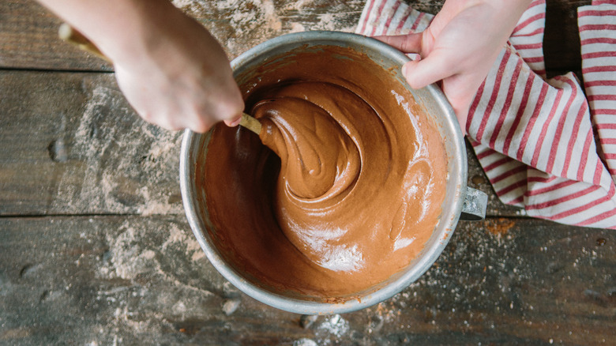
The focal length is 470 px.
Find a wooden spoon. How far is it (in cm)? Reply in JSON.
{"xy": [94, 50], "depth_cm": 31.6}
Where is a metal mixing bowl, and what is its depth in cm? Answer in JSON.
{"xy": [422, 98], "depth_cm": 45.5}
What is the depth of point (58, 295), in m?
0.579
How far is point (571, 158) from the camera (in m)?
0.544
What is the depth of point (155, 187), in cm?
58.1
